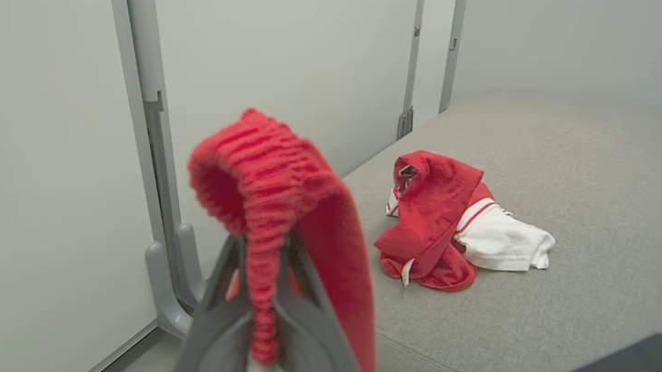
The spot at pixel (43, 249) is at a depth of 57.8 cm.
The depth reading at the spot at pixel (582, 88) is 133.0 cm.
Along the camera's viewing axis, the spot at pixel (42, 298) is 59.3 cm out.
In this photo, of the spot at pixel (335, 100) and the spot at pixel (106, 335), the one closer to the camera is the spot at pixel (106, 335).
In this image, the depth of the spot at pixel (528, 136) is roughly 90.2 cm.
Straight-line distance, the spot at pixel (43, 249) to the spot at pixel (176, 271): 29.6 cm.
